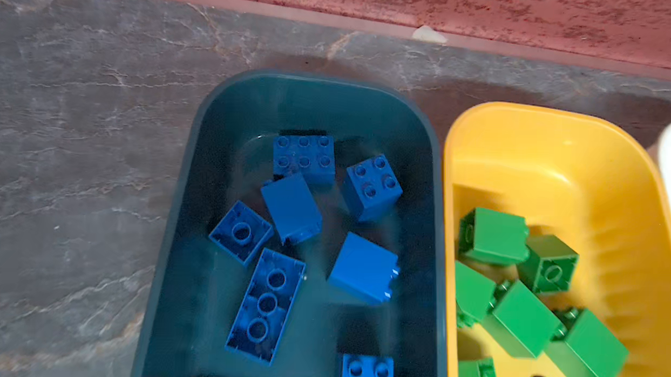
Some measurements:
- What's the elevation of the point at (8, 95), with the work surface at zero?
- approx. 0 millimeters
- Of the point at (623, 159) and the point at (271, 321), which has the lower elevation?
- the point at (271, 321)
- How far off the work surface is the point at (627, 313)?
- approx. 23 millimeters
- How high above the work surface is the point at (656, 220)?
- approx. 58 millimeters
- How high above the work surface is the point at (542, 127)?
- approx. 52 millimeters
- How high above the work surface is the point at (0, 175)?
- approx. 0 millimeters
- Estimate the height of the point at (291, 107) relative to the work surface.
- approx. 38 millimeters
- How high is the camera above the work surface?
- approx. 279 millimeters
